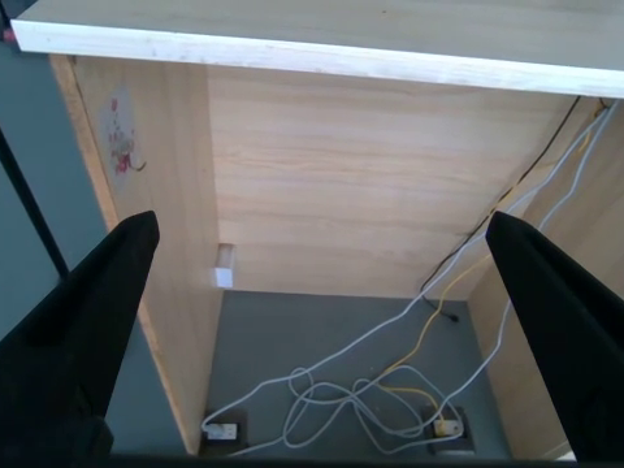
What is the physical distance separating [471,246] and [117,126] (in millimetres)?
1006

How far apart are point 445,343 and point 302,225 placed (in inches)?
21.38

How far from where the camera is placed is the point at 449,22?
0.974 ft

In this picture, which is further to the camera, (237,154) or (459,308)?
(459,308)

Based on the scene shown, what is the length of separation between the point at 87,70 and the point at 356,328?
1073 mm

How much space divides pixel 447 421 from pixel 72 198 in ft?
4.101

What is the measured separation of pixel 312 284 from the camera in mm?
1274

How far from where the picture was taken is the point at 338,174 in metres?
0.984

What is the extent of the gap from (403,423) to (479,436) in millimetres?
190

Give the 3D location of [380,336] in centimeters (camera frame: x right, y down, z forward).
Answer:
(19.3, 28.9, 124.5)

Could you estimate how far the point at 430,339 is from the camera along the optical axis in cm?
125.5

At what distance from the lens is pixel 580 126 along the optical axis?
0.879 meters

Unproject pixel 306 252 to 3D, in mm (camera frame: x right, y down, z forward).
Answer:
(-16, 51, 1173)

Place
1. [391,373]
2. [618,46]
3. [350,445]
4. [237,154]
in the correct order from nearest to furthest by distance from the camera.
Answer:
1. [618,46]
2. [237,154]
3. [350,445]
4. [391,373]

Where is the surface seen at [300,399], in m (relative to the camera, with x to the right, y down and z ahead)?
(-0.028, 0.422, 1.109)

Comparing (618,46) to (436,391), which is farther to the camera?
(436,391)

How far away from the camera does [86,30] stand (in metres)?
0.231

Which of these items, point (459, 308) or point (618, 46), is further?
point (459, 308)

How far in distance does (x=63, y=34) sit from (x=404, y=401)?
111.6 cm

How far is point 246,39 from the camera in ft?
0.777

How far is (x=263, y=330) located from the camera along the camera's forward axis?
1217 mm

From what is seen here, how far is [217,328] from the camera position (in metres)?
1.199

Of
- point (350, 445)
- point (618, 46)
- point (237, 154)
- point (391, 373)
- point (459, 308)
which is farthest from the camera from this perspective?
point (459, 308)
